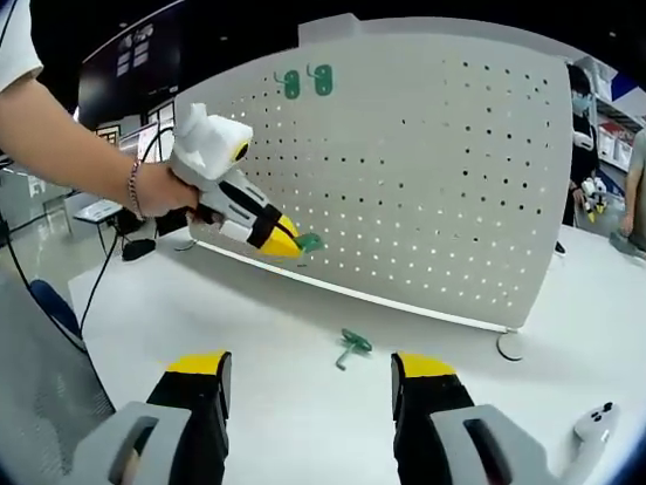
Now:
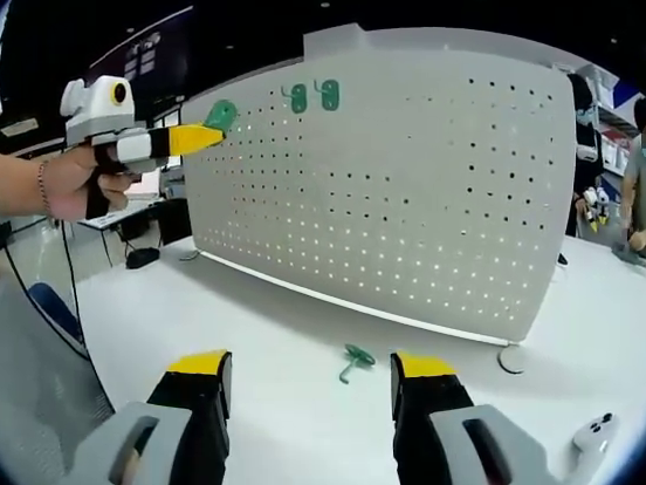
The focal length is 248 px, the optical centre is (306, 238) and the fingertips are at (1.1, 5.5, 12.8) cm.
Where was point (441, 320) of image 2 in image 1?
[439, 306]
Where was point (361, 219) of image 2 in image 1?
[356, 204]
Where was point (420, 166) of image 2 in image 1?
[415, 150]
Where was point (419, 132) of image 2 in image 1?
[413, 117]
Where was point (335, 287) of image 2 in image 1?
[330, 273]
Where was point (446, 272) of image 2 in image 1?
[443, 256]
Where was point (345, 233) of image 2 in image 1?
[340, 218]
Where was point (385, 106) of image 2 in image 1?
[379, 90]
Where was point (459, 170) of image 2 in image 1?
[454, 153]
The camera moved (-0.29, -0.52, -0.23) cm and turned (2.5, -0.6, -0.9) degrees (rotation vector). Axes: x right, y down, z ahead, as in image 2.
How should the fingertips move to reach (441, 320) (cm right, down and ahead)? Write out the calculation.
Same point in image 1: (439, 306)
Lens distortion: too large to triangulate
Depth: about 30.2 cm
Right of the camera: about 19.2 cm
Down from the camera: about 11.6 cm
From the fingertips = (right, down, depth) - fingertips = (19.2, 11.6, 30.2) - (1.1, 5.5, 12.8) = (18.1, 6.1, 17.4) cm
Between the fingers? no
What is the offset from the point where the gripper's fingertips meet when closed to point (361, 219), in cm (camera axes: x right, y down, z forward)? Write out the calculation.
Same point in image 1: (356, 204)
Lens distortion: small
With the camera's turn undone = (356, 204) rotated by (-2.5, 0.6, 0.9) degrees = (359, 216)
Shift in y = 216 - 219 = -3 px, too small to triangulate
Depth: about 32.8 cm
Right of the camera = (x - centre x) * depth / focal length = (361 - 306) * 32.8 / 248 = 7.3 cm
Down from the camera = (y - centre y) * depth / focal length = (219 - 238) * 32.8 / 248 = -2.5 cm
From the fingertips = (right, down, depth) - fingertips = (7.3, -2.5, 32.8) - (1.1, 5.5, 12.8) = (6.2, -8.0, 20.0) cm
Between the fingers? no
